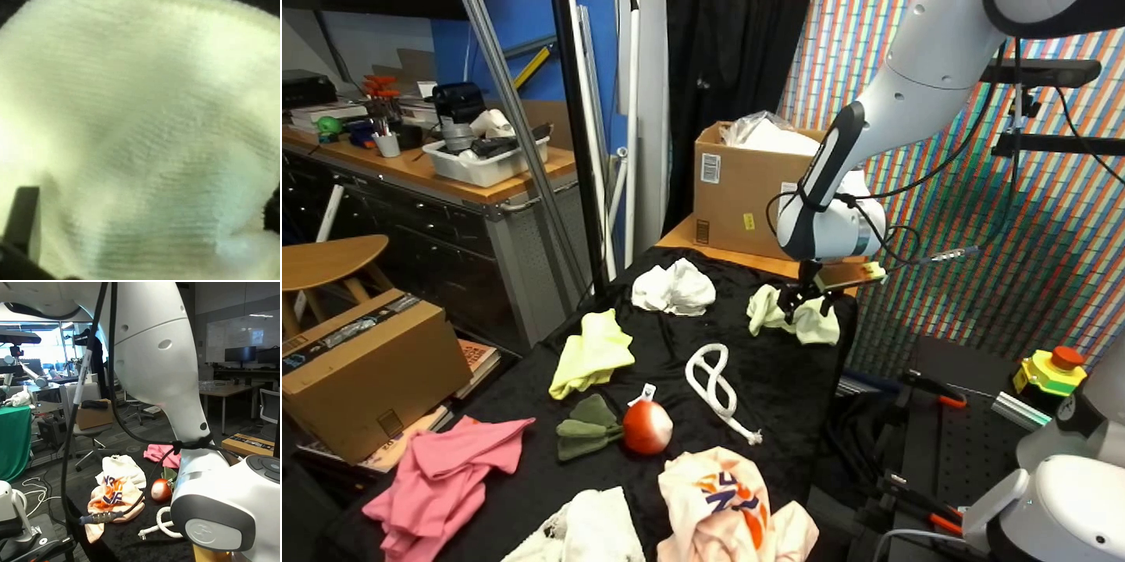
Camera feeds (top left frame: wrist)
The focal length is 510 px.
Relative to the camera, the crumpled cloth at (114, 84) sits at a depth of 156 mm.
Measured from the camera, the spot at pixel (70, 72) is 155 mm away.
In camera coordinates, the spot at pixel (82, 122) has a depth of 155 mm.
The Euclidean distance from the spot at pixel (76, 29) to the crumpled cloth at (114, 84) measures 21 mm.
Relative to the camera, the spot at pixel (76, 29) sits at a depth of 156 mm.
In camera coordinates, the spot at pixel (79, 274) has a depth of 158 mm.
